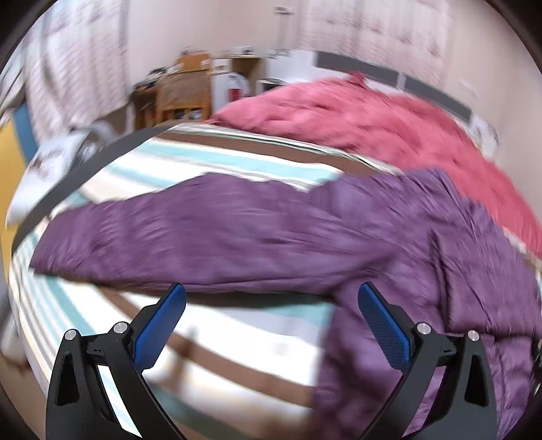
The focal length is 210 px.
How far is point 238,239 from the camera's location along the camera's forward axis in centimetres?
14.6

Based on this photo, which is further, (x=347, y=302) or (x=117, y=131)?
(x=117, y=131)

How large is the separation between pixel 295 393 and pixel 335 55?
238.4cm

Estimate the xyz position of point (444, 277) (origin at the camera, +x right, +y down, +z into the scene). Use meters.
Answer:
(0.159, 0.046, 0.137)

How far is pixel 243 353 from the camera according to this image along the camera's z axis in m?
0.120

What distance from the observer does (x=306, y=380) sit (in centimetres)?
10.5

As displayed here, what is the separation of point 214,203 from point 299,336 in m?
0.126

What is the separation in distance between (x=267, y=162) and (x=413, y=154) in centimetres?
43.6

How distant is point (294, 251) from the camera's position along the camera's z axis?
5.42 inches

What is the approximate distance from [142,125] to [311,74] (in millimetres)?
1700

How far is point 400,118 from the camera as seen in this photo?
1.887 ft

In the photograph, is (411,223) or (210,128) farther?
(210,128)

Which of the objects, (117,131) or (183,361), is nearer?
(183,361)

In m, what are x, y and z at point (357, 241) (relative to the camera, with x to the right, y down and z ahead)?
(0.068, 0.011, 0.153)

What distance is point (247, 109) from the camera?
20.63 inches

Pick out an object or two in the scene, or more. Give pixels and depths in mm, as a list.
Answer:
- wooden chair (183, 94): 994 mm

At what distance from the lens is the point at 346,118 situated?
1.914 feet

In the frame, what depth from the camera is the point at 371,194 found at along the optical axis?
0.655 ft
